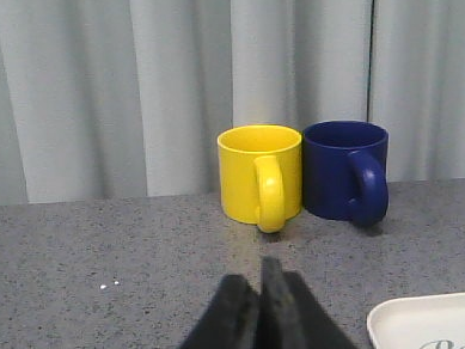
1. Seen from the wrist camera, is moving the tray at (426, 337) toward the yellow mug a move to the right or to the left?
Left.
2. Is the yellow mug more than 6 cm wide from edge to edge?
Yes.
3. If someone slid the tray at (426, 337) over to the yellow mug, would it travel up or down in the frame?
Up.
